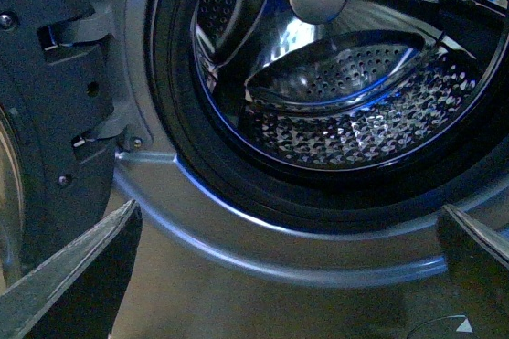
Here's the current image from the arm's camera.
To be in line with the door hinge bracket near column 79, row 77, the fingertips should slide five inches to the left.
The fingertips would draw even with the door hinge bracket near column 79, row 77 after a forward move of six inches.
